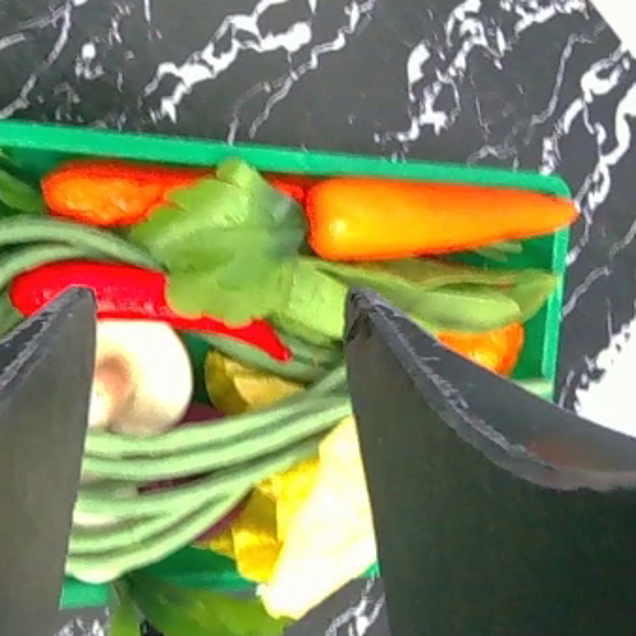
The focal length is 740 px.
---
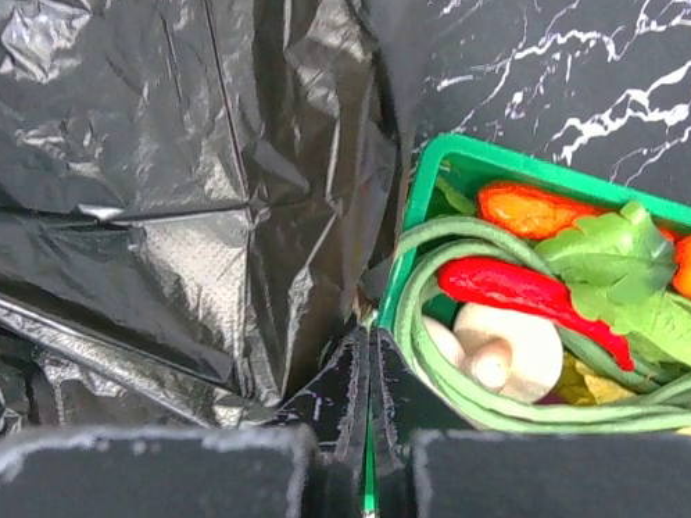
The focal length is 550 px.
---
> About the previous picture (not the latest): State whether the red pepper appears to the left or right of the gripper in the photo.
Left.
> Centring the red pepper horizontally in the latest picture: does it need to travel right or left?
Left.
